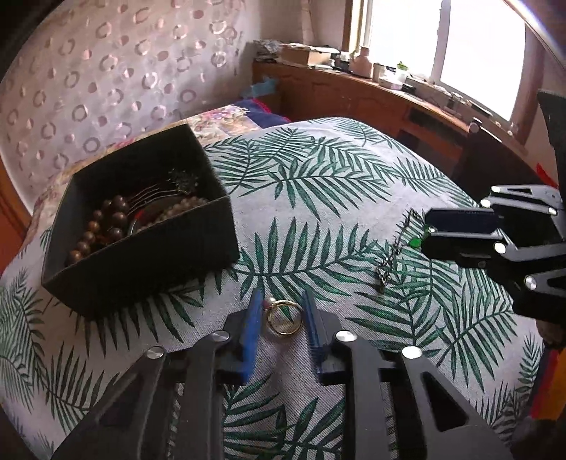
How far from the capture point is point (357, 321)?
122 millimetres

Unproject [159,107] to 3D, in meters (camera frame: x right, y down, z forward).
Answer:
(-1.029, -1.112, 1.345)

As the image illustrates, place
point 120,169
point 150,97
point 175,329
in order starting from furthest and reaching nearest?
point 150,97 > point 120,169 > point 175,329

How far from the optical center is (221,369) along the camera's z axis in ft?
0.209

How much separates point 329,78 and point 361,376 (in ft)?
5.106

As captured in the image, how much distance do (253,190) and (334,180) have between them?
3.17 inches

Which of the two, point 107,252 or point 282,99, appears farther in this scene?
point 282,99

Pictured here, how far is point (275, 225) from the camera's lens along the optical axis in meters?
0.167

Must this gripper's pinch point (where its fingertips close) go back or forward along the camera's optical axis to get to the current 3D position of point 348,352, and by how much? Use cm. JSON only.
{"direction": "back", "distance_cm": 6.2}

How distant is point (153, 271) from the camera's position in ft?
0.352

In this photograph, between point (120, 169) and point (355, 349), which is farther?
point (120, 169)

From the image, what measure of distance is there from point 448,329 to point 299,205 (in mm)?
158

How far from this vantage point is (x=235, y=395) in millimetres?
93

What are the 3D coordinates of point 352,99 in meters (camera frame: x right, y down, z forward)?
(0.431, -0.867, 1.086)

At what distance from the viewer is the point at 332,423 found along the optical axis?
0.084 meters

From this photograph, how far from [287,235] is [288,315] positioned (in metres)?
0.061

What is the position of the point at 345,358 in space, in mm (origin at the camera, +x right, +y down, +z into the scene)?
(23, 43, 69)

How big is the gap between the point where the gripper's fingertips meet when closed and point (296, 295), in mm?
9

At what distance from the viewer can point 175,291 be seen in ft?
0.423

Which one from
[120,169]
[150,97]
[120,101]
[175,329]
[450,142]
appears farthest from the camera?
[150,97]

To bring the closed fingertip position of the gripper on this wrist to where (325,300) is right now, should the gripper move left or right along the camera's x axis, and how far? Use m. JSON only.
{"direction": "right", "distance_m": 0.027}

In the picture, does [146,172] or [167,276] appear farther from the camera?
[146,172]

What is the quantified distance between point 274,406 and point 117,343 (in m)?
0.107

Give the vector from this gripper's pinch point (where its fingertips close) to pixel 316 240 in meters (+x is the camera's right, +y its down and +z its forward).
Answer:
(0.025, -0.035, 0.030)

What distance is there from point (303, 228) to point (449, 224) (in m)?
0.110

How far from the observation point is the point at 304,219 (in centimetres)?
17.3

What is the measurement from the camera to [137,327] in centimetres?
11.0
